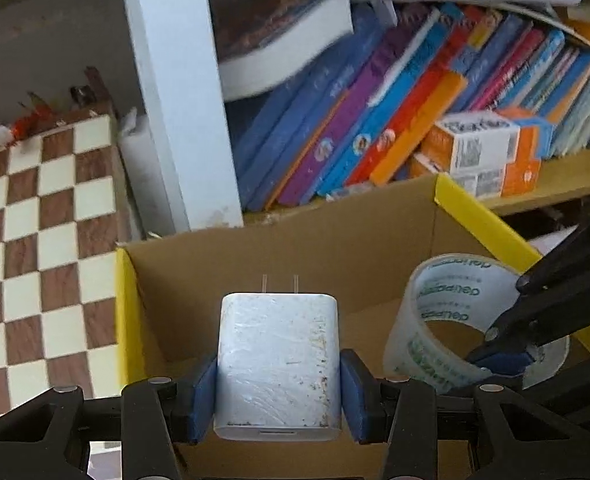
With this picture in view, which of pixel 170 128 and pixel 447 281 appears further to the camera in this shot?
pixel 170 128

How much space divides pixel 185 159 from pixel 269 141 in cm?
12.6

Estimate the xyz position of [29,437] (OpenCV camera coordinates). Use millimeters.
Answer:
(-55, 41, 71)

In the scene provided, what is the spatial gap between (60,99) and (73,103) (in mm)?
37

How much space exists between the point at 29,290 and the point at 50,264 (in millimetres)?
24

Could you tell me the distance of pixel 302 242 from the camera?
30.2 cm

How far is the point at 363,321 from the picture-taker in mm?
354

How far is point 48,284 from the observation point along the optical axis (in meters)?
0.255

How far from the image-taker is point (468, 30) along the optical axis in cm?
37.8

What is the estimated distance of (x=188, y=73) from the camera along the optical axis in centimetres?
24.6

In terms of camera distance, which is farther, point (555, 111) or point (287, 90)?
point (555, 111)

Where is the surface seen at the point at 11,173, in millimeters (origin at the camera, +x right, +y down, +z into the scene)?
(-227, -55, 290)

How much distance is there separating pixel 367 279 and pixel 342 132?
14.4 cm

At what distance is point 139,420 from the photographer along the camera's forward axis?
8.2 cm

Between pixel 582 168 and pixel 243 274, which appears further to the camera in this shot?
pixel 582 168

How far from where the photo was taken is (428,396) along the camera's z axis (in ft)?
0.309

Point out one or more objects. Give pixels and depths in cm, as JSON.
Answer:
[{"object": "white plug-in charger", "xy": [278, 366], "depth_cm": 13.9}]

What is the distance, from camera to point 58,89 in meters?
0.469
